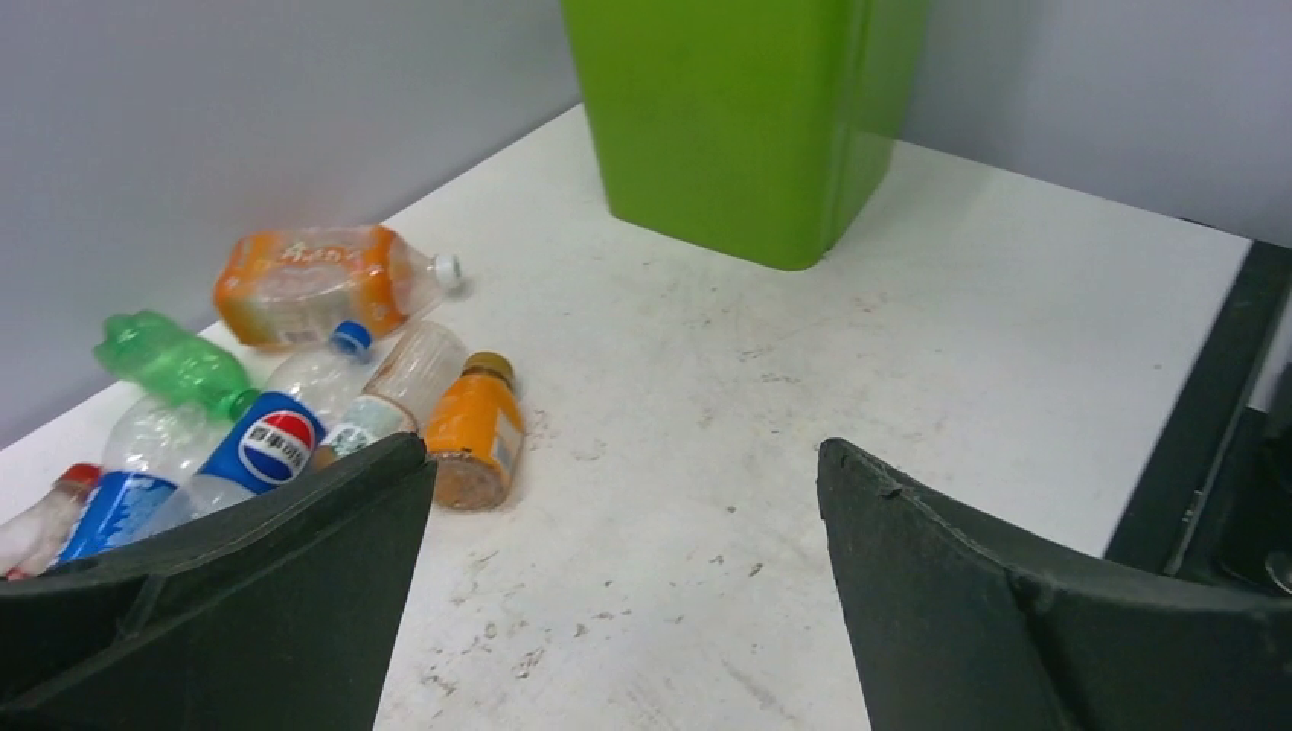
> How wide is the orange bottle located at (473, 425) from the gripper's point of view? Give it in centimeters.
7.0
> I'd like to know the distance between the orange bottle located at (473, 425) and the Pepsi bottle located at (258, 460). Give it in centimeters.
15.1
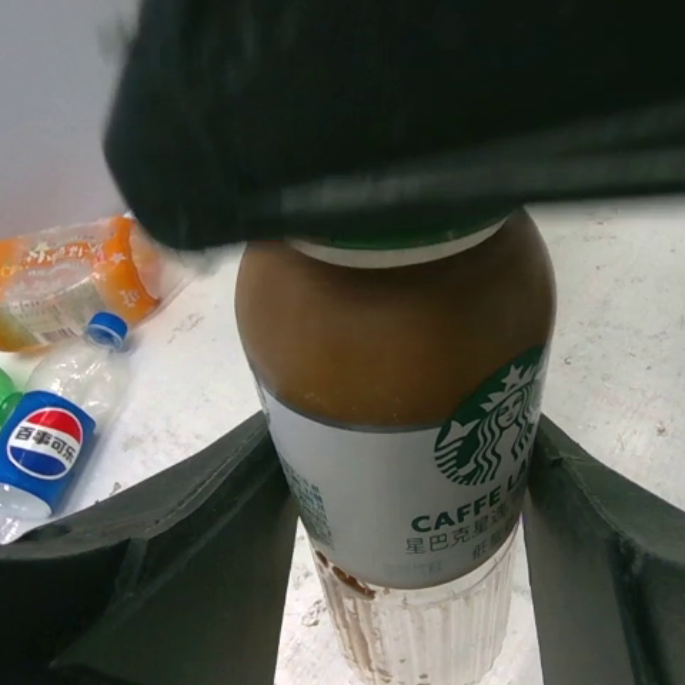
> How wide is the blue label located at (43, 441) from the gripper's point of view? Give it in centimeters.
5.4
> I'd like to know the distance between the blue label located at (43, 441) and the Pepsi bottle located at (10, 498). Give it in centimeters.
4.2
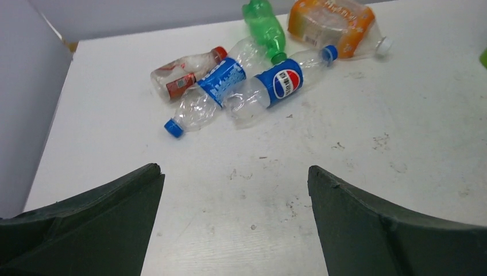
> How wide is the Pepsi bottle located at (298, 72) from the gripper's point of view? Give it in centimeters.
5.3
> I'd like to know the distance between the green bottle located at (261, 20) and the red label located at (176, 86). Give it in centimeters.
21.4
